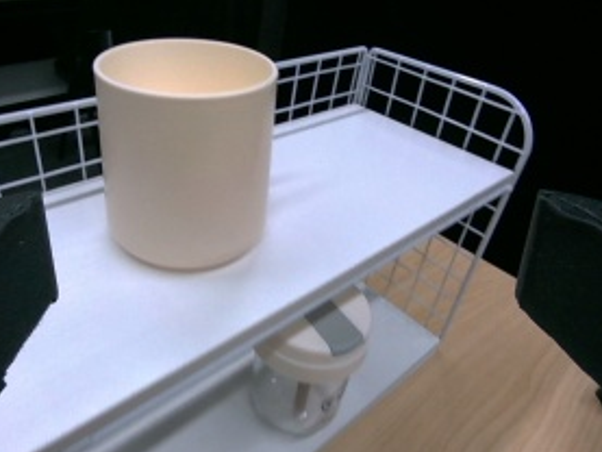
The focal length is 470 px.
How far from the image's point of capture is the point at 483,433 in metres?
0.415

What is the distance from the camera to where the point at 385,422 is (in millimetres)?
406

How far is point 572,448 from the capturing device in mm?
419

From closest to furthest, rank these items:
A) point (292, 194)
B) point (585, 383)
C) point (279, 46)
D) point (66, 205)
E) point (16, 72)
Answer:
point (66, 205) → point (292, 194) → point (585, 383) → point (279, 46) → point (16, 72)

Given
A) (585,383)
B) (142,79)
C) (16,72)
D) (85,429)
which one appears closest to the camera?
(85,429)

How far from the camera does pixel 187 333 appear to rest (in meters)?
0.194

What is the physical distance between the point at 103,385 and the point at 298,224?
0.136 m

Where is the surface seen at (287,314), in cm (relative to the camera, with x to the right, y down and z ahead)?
(-0.7, 4.1, 21.9)

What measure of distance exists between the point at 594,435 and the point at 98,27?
1.568 metres

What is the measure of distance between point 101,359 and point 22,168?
76.27 inches

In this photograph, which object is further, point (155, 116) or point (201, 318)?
point (201, 318)

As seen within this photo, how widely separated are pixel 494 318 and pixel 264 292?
39.1 centimetres

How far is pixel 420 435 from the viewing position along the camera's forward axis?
0.403 metres

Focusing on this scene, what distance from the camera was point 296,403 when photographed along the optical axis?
1.085 ft

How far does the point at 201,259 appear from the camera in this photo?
22.0cm

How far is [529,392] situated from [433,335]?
0.314ft

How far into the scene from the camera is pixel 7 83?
5.415ft

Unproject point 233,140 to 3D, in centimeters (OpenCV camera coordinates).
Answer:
(-2.8, -3.5, 19.1)

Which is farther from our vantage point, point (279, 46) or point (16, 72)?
point (16, 72)

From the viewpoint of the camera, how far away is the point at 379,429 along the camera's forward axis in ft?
1.313

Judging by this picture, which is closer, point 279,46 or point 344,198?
point 344,198

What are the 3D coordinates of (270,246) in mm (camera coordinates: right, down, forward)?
(-16, 11, 248)

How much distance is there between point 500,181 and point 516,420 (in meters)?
0.222
